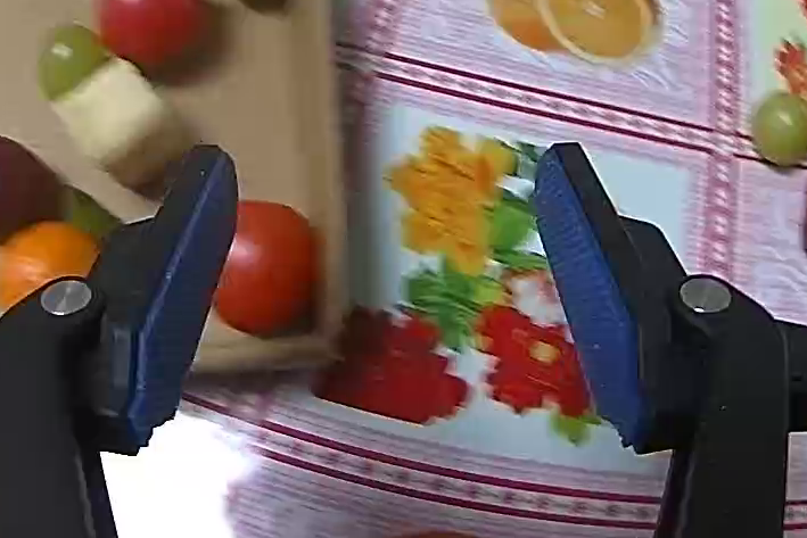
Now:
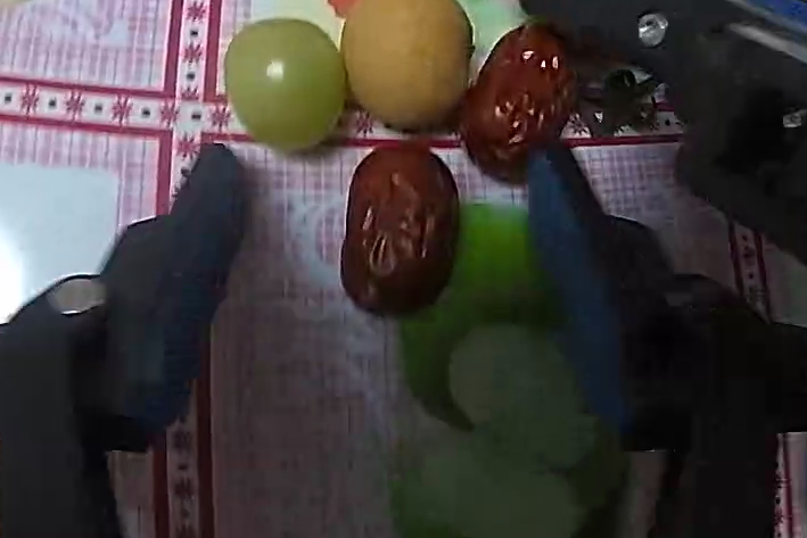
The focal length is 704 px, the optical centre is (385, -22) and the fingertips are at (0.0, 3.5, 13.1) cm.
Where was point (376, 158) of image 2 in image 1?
out of view
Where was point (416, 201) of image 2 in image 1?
out of view
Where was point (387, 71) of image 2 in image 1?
out of view
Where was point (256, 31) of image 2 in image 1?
[773, 102]
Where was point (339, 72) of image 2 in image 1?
out of view
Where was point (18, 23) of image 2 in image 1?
[627, 78]
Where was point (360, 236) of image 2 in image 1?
out of view
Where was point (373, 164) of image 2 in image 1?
out of view
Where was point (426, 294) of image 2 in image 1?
out of view
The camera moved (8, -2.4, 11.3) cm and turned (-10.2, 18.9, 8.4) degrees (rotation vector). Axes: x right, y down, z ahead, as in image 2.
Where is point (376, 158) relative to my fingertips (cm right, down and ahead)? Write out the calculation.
In image 1: out of view, so can't triangulate
Estimated depth ≈ 12.1 cm
Right of the camera = (x - centre x) · depth / focal length = (376 - 385) · 12.1 / 704 = -0.2 cm
Down from the camera = (y - centre y) · depth / focal length = (158 - (-22)) · 12.1 / 704 = 3.1 cm
Offset = (right, down, depth) - fingertips = (-0.2, 3.1, 12.1) - (0.0, 3.5, 13.1) = (-0.2, -0.4, -1.0) cm
Would closing now pinch that exact spot? yes
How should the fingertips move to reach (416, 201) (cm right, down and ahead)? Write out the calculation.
In image 1: out of view, so can't triangulate
Estimated depth ≈ 11.5 cm
Right of the camera ≈ 0.5 cm
Down from the camera ≈ 3.8 cm
Offset = (right, down, depth) - fingertips = (0.5, 3.8, 11.5) - (0.0, 3.5, 13.1) = (0.5, 0.3, -1.6) cm
Would closing now pinch that exact spot? yes
